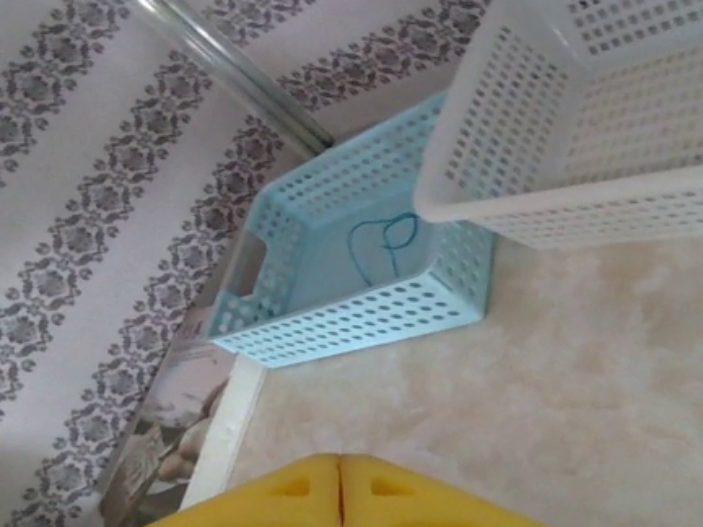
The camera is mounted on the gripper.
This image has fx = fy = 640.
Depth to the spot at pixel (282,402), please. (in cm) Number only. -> 63.5
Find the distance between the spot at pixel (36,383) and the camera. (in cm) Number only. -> 70.5
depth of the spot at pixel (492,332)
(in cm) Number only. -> 49.4
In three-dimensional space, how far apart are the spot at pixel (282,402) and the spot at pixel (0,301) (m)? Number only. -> 0.332
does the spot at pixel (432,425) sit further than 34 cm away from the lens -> Yep.
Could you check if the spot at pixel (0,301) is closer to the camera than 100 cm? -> Yep.
